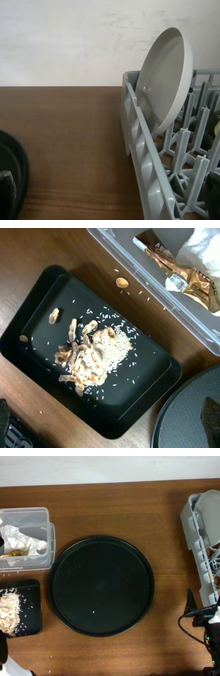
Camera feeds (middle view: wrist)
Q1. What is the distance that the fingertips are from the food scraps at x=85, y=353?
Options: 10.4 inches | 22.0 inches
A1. 10.4 inches

